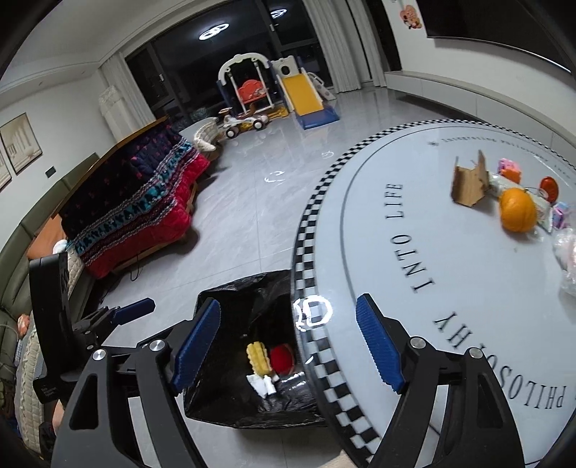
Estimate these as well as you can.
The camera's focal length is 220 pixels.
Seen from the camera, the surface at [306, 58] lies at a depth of 2466 millimeters.
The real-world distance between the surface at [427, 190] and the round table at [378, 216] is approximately 93 millimeters.
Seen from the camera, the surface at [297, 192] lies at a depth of 1117 millimeters.
